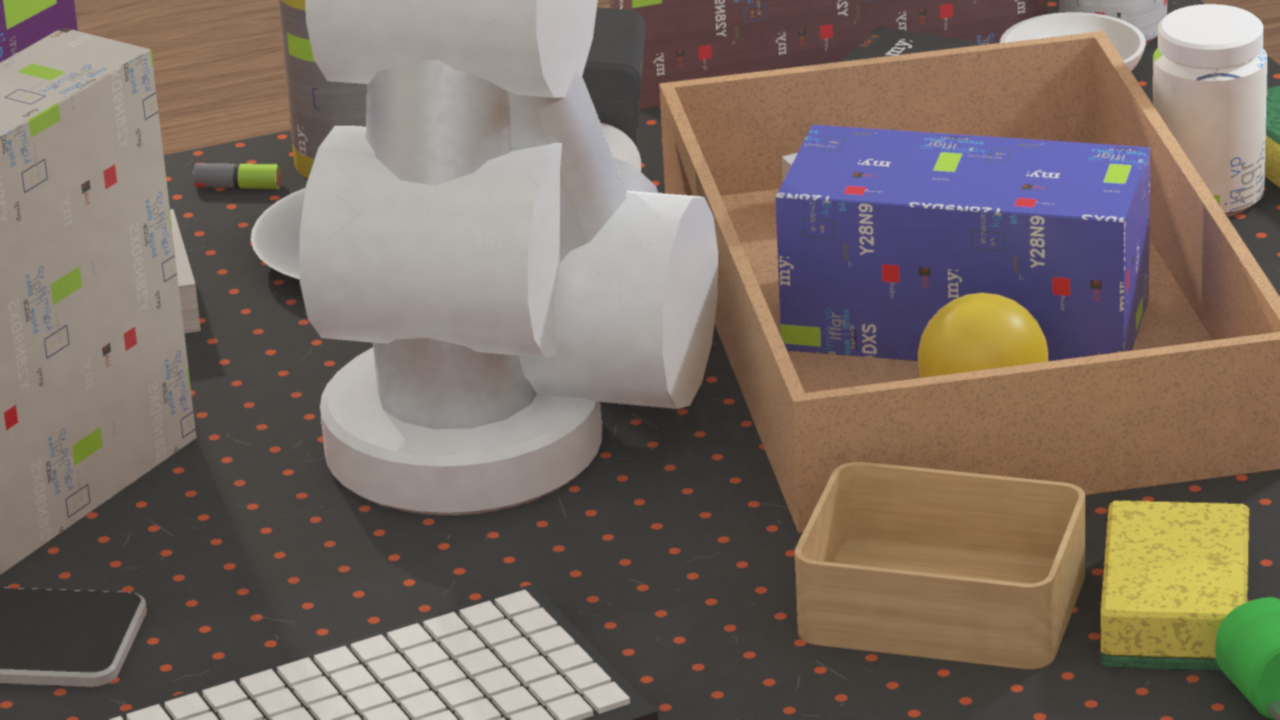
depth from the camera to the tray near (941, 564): 2.07 meters
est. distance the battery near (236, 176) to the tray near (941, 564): 0.59 meters
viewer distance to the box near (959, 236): 2.21 meters
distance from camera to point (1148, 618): 1.97 meters
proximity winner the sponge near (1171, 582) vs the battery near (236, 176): The sponge
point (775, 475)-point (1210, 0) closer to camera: Point (775, 475)
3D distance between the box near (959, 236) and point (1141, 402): 0.16 meters
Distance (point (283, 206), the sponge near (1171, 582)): 0.66 meters
